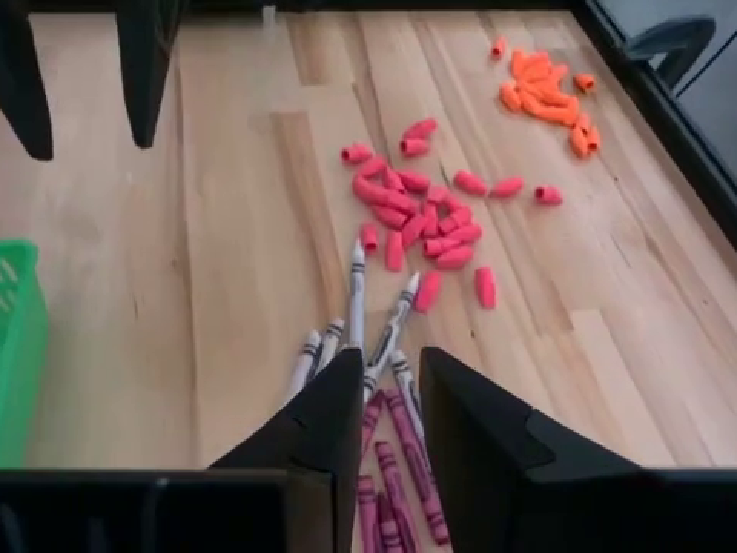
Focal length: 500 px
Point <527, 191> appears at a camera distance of 37.4 centimeters.
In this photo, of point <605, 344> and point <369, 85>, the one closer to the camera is point <605, 344>.
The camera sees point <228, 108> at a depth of 37.3 centimeters.
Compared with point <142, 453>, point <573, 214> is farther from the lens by 12.9 centimeters.
